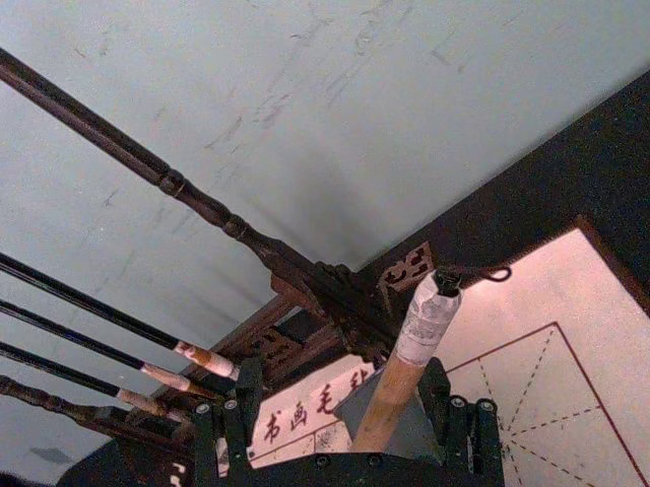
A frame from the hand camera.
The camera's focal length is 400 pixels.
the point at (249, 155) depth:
0.325 meters
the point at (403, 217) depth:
0.368 meters
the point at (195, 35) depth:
0.264 meters
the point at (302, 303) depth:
0.260 meters
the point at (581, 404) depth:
0.199 meters
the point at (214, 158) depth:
0.326 meters
